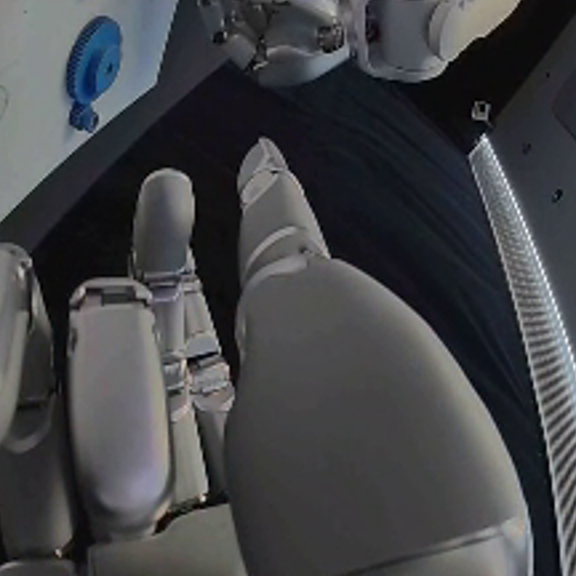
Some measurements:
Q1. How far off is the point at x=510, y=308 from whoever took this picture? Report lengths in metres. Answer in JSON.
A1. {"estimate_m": 1.922}

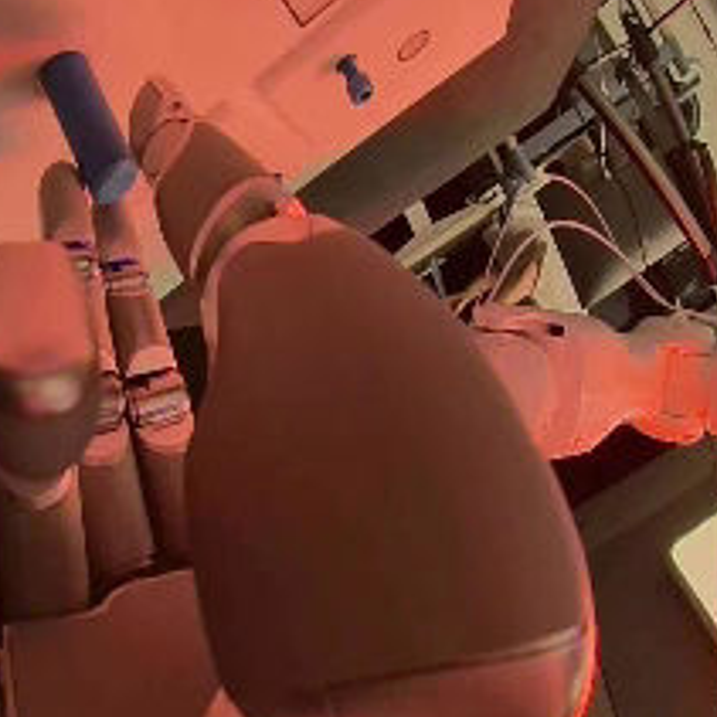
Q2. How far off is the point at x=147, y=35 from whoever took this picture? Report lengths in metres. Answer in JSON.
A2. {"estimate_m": 0.133}

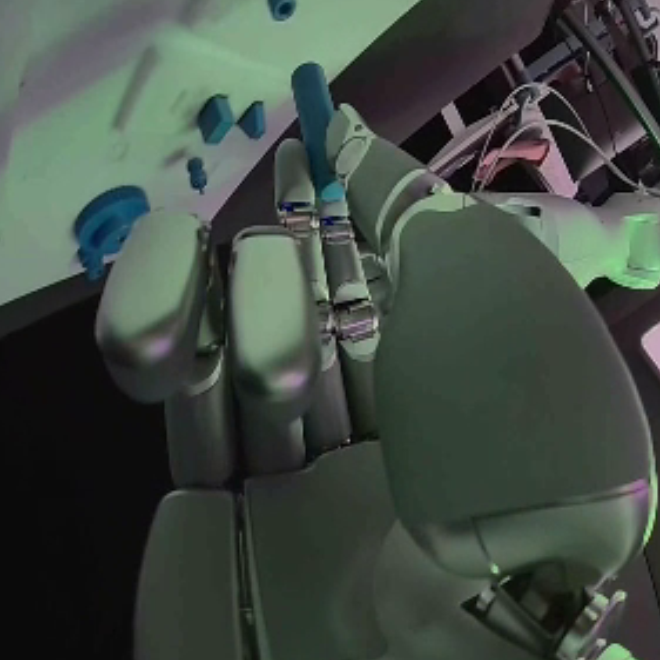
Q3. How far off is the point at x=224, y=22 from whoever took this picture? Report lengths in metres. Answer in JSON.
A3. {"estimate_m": 0.129}

